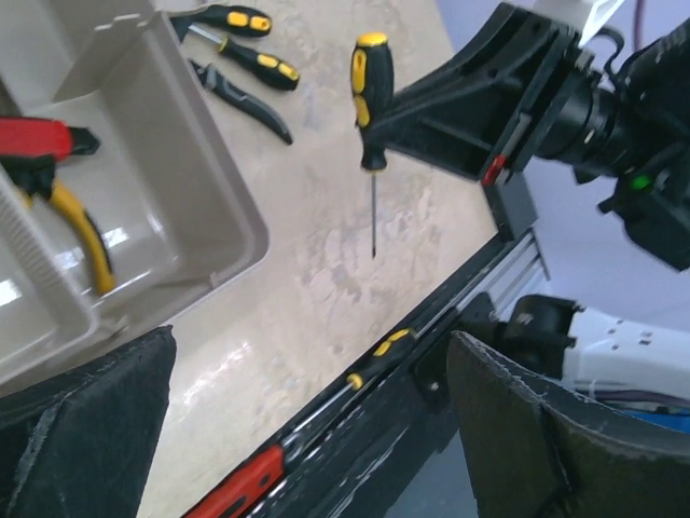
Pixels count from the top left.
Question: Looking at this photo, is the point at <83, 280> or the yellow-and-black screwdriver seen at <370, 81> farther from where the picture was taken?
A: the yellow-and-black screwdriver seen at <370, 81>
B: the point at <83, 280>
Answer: B

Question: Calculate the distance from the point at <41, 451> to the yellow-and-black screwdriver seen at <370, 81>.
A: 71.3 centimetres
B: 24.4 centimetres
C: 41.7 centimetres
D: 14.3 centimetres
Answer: B

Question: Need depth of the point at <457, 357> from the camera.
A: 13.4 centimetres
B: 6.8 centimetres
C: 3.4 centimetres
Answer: A

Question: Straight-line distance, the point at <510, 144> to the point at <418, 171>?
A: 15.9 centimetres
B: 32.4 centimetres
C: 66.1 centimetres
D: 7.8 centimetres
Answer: B

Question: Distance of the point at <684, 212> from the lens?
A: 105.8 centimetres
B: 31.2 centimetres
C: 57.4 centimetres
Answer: B

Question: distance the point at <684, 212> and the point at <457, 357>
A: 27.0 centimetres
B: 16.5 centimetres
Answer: A

